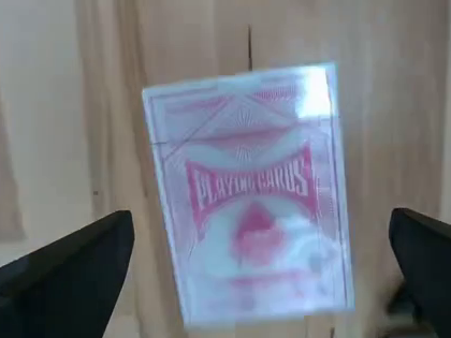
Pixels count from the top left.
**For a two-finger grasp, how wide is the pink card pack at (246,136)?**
6.6 cm

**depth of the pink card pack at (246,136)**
12.2 cm

